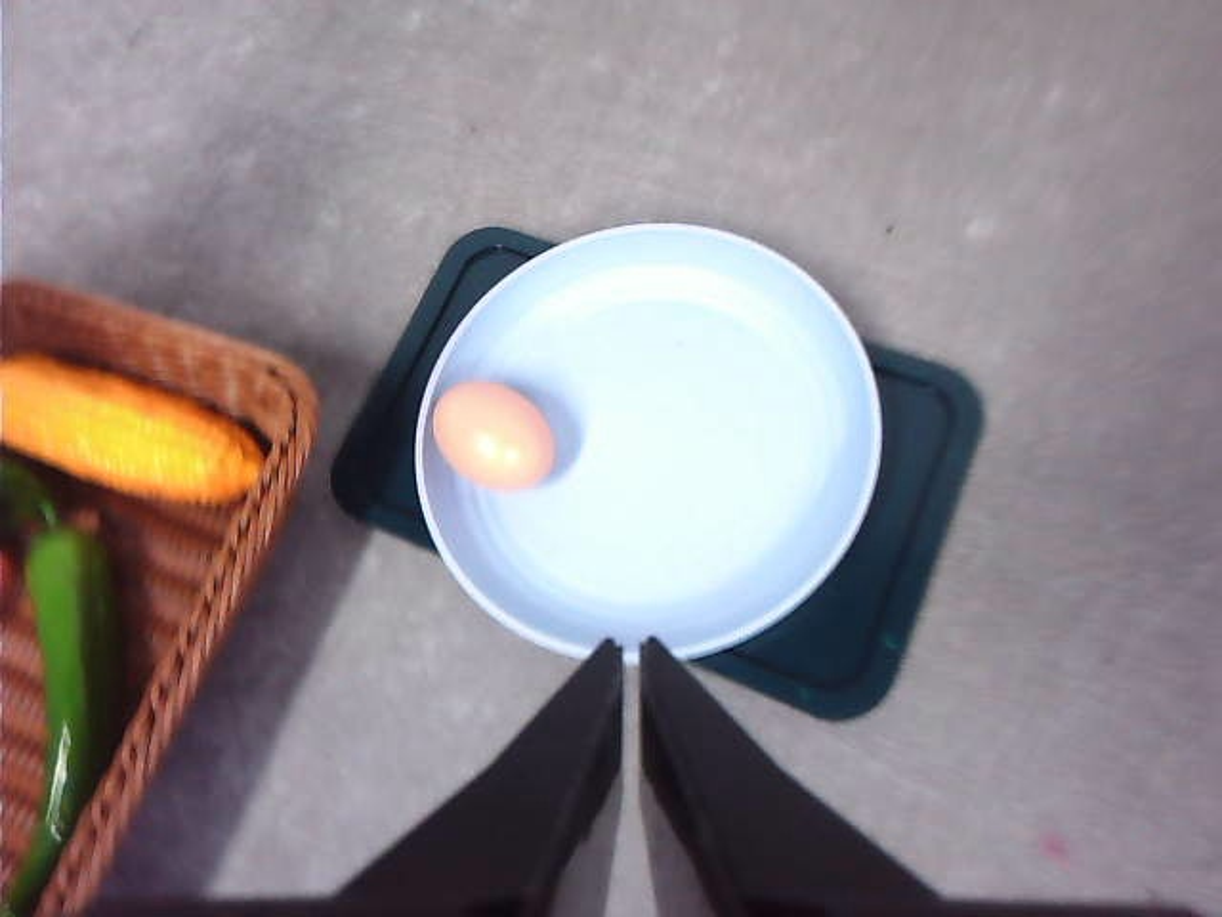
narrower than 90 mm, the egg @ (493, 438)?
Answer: yep
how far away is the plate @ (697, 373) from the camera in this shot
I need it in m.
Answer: ~0.394 m
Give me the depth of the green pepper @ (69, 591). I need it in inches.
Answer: ~14.2 in
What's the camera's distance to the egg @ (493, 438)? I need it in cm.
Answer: ~36.1 cm
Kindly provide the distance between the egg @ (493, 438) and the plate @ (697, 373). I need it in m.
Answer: ~0.099 m
